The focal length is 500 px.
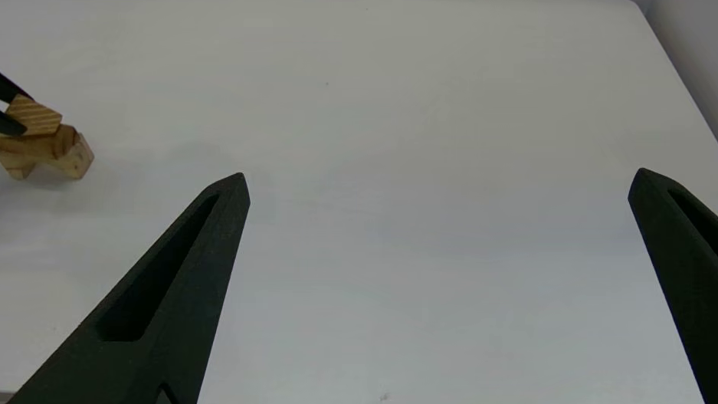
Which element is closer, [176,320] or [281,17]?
[176,320]

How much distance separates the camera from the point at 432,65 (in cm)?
55.0

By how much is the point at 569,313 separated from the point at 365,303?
0.455 feet

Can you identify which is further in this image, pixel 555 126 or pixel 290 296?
pixel 555 126

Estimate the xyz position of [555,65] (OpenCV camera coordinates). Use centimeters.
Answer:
(22.1, -15.3, 54.3)

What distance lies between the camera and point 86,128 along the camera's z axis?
0.49m

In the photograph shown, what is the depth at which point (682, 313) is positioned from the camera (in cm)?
9.5

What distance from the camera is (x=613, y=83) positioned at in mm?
515

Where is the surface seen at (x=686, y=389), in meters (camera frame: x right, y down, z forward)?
(0.199, 0.114, 0.283)

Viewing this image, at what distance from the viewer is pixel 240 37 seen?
0.61m

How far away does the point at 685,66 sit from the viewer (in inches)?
21.47

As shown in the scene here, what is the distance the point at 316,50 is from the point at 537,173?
0.986 feet

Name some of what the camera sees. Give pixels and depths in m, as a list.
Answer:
- arched block [72,155]: 0.422 m
- wedge [35,116]: 0.407 m

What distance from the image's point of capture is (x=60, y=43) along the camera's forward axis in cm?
61.2

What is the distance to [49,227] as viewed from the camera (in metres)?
0.40

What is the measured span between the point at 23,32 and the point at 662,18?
80.0 centimetres

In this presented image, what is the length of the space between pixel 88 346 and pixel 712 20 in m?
0.63

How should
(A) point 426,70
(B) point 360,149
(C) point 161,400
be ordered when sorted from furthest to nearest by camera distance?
(A) point 426,70, (B) point 360,149, (C) point 161,400
